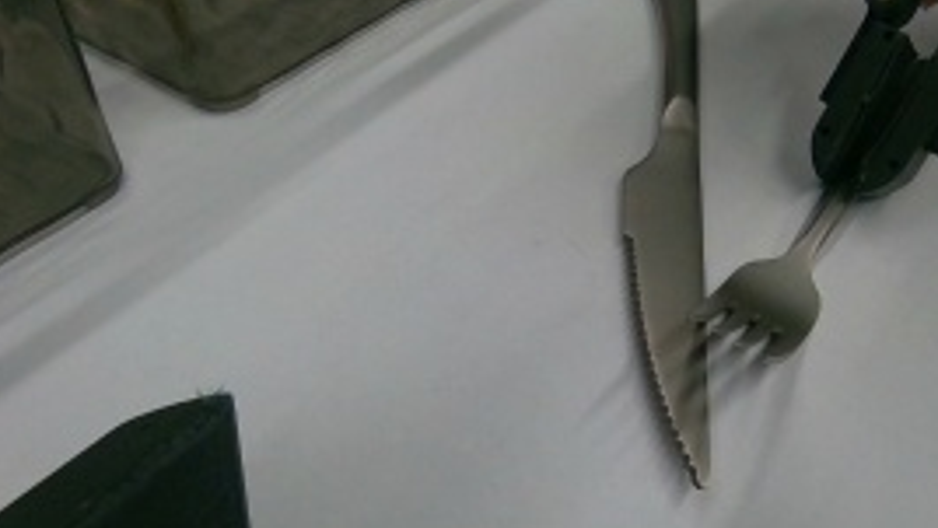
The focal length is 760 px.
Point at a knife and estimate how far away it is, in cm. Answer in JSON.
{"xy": [659, 204], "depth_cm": 20.2}
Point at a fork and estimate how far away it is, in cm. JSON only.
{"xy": [764, 305], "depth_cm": 18.4}
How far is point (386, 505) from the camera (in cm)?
14.6
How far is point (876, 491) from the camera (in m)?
0.16
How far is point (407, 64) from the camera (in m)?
0.23
